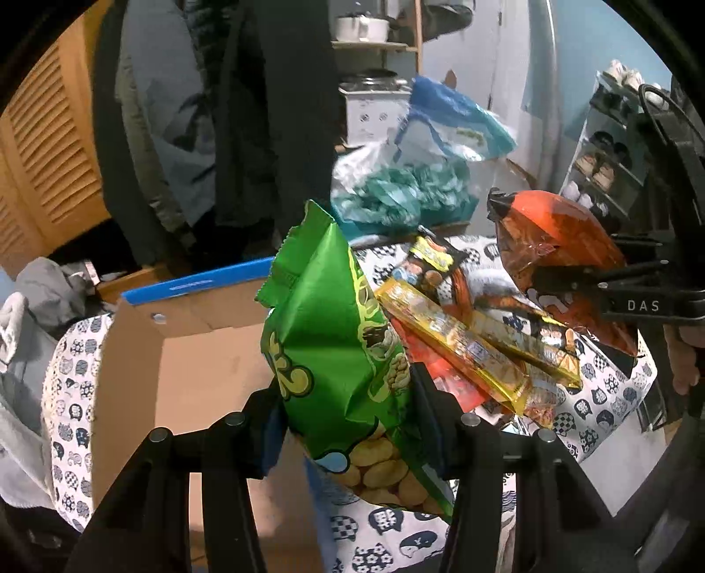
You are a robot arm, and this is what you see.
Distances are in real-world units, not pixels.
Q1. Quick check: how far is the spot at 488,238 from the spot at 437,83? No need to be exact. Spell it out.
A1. Thirty centimetres

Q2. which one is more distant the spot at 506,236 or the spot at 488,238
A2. The spot at 488,238

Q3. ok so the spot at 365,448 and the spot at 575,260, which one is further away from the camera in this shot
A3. The spot at 575,260

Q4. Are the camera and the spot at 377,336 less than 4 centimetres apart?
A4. No

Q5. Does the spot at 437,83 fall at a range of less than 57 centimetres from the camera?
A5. Yes

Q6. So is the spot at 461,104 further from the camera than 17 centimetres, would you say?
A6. Yes

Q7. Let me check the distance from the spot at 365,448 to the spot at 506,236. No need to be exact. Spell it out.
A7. Fifteen centimetres

